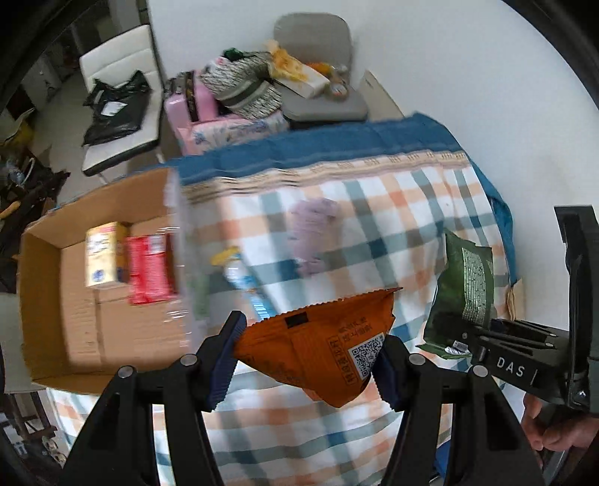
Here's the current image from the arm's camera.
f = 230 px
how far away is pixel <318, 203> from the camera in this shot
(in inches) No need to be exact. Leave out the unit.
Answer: 13
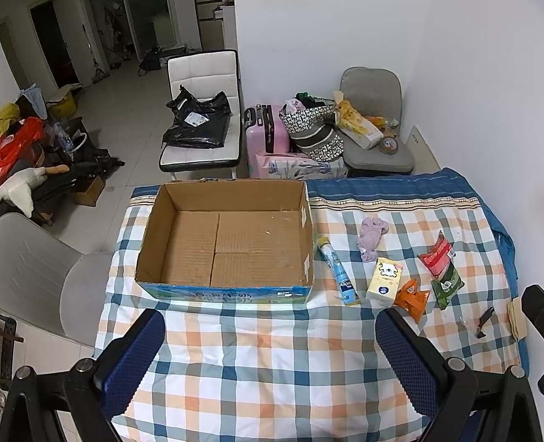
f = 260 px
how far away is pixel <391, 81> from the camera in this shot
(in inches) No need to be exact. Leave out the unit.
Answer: 49
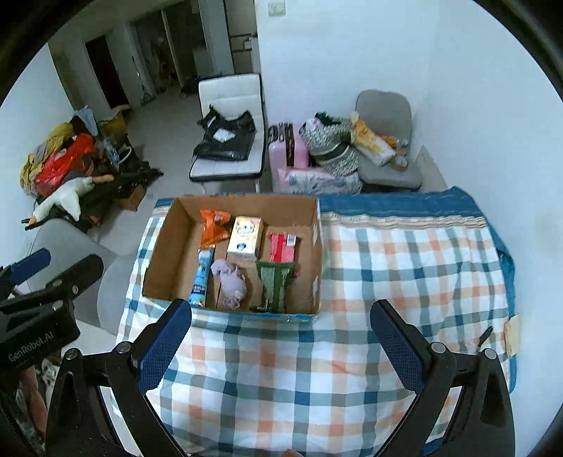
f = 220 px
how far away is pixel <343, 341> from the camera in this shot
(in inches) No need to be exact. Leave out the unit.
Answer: 16
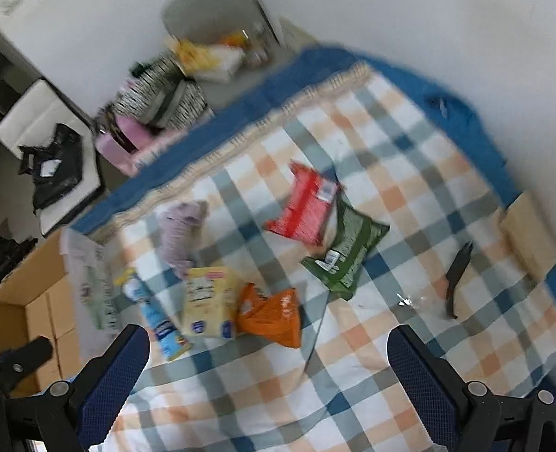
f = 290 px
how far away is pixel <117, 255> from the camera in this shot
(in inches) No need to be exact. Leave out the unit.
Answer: 19
